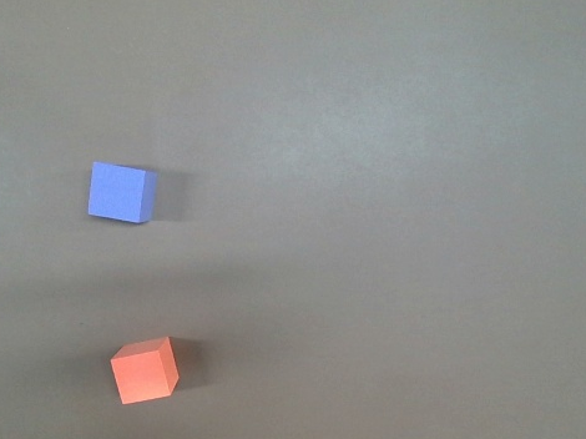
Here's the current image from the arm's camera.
Question: depth from camera for the orange cube at 145,371
A. 38 cm
B. 24 cm
C. 60 cm
Answer: C.

Question: Quick check: width of the orange cube at 145,371?
A. 5 cm
B. 8 cm
Answer: B.

